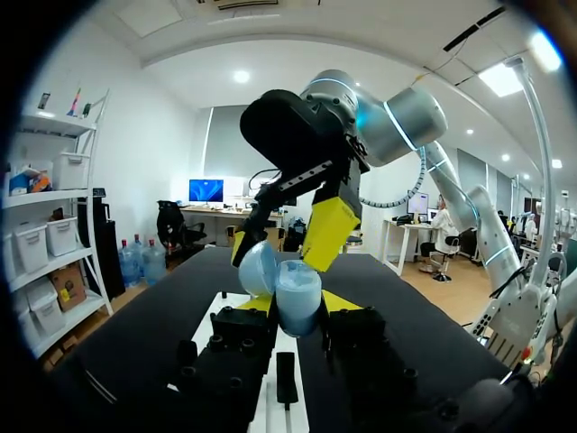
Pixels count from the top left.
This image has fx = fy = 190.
Measured in 3D, the distance from point <179, 133> to the light blue earbud case at <297, 292> is 322 cm.
In camera coordinates, the light blue earbud case at <297, 292> has a depth of 9 cm.
The vector from point <231, 162> to point <434, 194> has a length of 351 cm.
Point <356, 244> has a depth from the camera of 188 cm.
Comparing point <179, 133> and point <434, 194>, the smaller distance from the camera belongs to point <179, 133>.
The photo places point <169, 141> at a depth of 213 cm.
